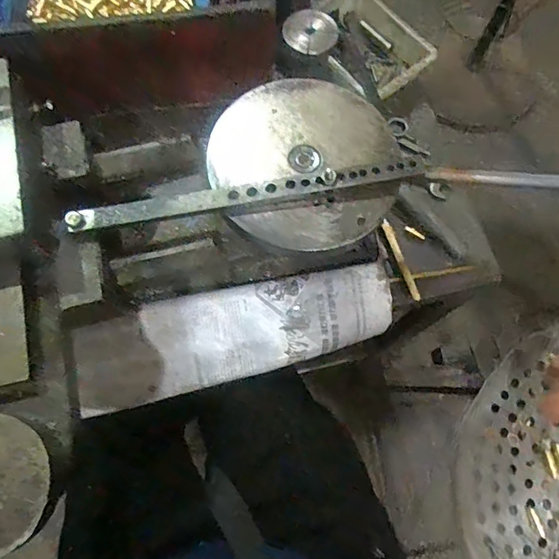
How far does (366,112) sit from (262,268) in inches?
8.36

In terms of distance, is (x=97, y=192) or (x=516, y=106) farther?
(x=516, y=106)

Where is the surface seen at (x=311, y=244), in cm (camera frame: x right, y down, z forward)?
(3.0, -3.3, 43.6)

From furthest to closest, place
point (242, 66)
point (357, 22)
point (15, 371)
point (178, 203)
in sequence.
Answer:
point (357, 22), point (242, 66), point (178, 203), point (15, 371)

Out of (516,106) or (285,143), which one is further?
(516,106)

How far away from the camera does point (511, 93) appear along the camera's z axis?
4.757 ft

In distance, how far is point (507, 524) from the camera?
19.39 inches

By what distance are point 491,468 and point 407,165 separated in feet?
1.12

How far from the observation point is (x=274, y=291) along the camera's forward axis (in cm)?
53.3

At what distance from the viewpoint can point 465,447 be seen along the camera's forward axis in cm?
51.0

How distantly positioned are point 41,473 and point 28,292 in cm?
15.3

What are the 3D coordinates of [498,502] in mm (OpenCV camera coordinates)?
(237, 242, 499)

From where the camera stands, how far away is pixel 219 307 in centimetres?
52.6

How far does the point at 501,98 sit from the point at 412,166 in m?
1.27

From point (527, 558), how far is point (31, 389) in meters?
0.52

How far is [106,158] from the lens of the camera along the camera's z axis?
0.47 m

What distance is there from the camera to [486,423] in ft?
1.71

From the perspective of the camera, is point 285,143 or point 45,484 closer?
point 45,484

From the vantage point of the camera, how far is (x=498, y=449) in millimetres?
515

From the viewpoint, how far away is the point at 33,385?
0.39 meters

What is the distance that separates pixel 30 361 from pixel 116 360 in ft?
0.48

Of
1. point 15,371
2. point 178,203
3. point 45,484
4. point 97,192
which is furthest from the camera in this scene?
point 97,192

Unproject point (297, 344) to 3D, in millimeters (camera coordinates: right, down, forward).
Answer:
(21, 77, 540)
